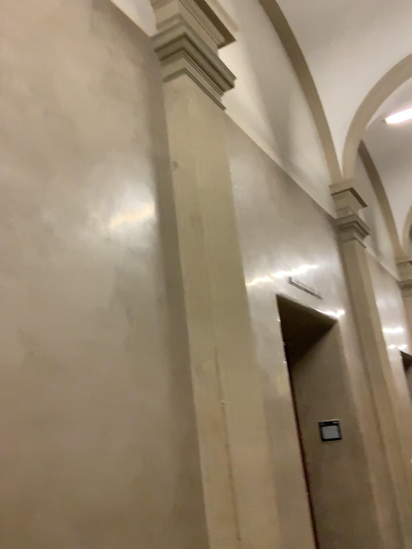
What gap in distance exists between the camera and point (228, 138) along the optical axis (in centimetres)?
451

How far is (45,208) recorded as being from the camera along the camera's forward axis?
90.7 inches

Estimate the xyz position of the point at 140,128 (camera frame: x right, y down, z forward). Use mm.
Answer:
(-399, -893, 3228)

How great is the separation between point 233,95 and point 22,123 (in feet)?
9.12

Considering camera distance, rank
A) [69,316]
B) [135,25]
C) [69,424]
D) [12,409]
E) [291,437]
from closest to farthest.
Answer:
[12,409] < [69,424] < [69,316] < [135,25] < [291,437]

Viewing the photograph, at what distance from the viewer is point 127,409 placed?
2520mm

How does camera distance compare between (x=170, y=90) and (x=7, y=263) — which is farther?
(x=170, y=90)

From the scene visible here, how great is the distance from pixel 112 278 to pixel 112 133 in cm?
86

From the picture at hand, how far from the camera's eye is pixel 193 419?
9.62 ft

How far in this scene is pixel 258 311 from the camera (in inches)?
169

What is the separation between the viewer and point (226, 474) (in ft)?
9.21

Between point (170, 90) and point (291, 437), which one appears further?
point (291, 437)

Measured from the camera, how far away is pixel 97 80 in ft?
9.57

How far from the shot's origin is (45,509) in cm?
193

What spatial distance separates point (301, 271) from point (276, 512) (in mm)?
2017

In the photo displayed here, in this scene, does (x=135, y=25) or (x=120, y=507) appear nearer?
(x=120, y=507)

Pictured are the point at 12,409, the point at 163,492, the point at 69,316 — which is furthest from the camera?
the point at 163,492

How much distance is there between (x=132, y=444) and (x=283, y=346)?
2.18 metres

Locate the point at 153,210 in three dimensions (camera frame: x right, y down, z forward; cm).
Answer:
(-31, -38, 315)

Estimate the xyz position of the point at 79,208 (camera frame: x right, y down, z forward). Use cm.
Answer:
(-60, -31, 252)

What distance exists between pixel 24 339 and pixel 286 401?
245 cm

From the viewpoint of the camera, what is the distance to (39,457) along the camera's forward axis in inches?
77.9

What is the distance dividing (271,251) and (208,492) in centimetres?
250
